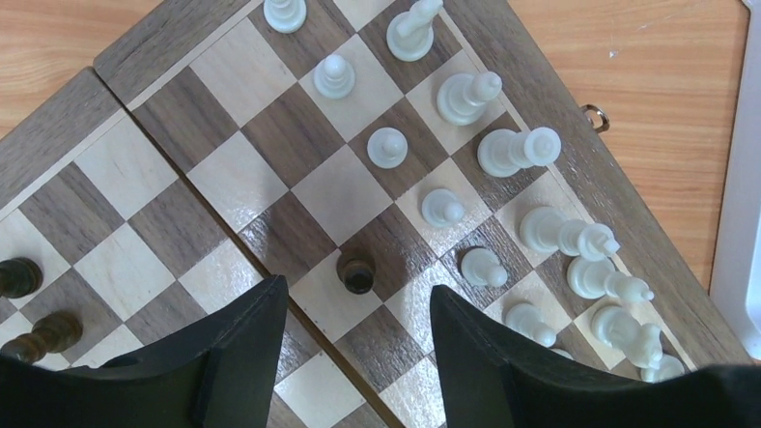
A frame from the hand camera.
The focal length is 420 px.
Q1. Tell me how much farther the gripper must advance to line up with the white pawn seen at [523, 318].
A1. 0.2 inches

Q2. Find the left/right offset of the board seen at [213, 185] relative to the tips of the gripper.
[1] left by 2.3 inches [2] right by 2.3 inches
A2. [1] left by 2.3 inches

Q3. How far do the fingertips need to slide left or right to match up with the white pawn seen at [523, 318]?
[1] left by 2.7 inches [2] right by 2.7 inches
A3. [2] right by 2.7 inches

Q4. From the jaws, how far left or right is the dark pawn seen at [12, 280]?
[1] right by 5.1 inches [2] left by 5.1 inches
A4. [2] left by 5.1 inches

